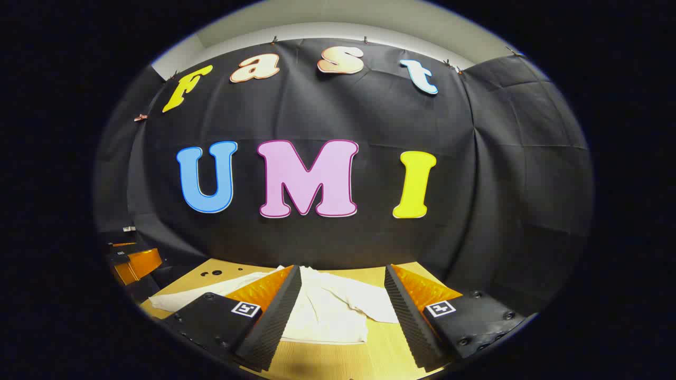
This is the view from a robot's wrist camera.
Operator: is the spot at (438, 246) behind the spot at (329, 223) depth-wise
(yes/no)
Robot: Yes
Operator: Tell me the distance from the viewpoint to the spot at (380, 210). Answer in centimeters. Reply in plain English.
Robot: Estimated at 64.1 cm.
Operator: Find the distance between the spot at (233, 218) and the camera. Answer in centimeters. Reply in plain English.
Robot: The depth is 56.6 cm.
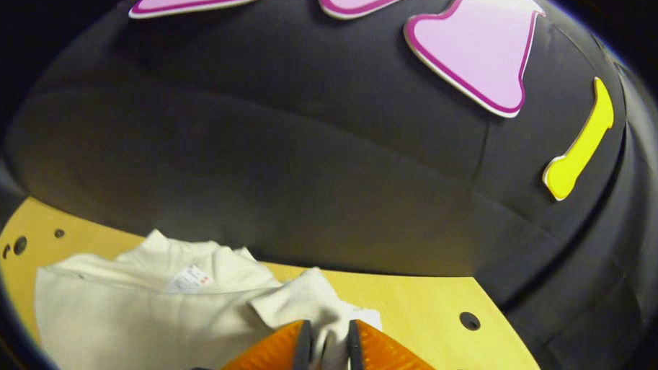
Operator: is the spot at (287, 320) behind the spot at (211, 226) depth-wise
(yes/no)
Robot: No
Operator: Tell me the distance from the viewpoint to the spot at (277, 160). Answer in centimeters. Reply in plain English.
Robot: Estimated at 19.8 cm.
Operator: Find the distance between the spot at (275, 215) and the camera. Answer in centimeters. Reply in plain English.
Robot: The depth is 24.2 cm.
